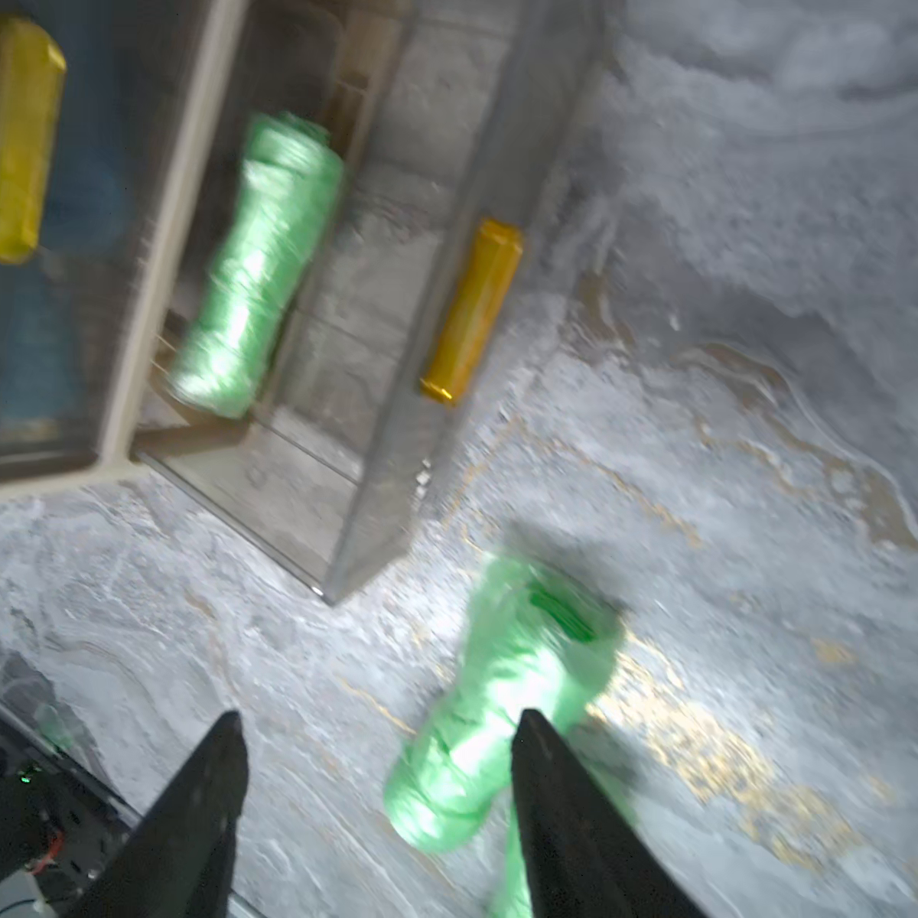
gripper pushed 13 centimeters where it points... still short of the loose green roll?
No

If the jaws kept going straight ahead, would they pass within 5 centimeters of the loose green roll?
No

